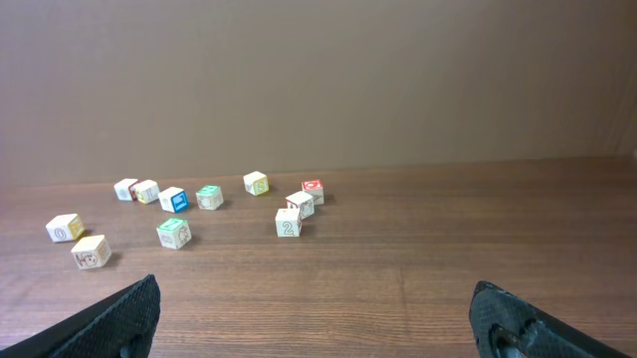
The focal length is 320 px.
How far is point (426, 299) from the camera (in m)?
0.33
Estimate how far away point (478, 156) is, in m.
0.61
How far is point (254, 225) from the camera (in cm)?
47.5
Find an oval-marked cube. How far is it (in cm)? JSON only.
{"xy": [92, 249], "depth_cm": 40.3}
